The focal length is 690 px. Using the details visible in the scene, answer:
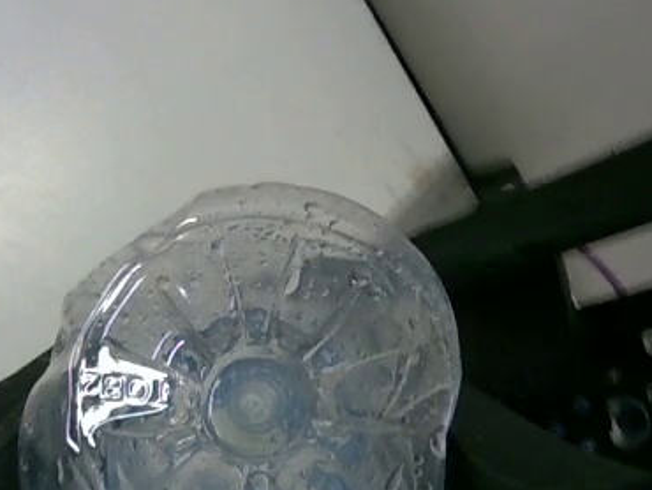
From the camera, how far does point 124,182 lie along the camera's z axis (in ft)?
1.51

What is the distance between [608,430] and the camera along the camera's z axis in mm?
212

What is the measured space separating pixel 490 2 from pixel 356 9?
0.12 m

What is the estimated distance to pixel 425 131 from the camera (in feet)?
2.31

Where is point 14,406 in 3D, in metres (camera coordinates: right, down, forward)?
(-0.045, 0.023, 0.094)

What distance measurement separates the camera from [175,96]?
0.51m

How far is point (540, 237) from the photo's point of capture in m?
0.20

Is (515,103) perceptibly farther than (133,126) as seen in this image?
Yes

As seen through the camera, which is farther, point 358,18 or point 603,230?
point 358,18

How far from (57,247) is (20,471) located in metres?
0.36

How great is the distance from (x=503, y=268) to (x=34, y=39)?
363 mm

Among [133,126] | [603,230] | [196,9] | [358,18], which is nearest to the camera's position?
[603,230]

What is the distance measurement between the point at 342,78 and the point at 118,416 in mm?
576

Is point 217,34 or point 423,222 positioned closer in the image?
point 217,34

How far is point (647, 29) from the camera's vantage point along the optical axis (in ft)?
1.98

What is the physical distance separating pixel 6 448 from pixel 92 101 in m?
0.41

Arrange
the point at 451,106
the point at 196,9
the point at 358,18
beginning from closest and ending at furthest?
the point at 196,9 → the point at 358,18 → the point at 451,106

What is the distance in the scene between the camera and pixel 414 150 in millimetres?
684

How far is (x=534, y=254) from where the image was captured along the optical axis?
206 mm

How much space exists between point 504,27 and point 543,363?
516 mm

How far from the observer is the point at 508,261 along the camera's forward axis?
0.680 ft

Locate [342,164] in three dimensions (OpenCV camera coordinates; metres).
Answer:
(0.013, -0.070, 0.610)

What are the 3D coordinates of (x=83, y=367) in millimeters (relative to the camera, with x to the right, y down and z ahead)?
(-32, 16, 87)
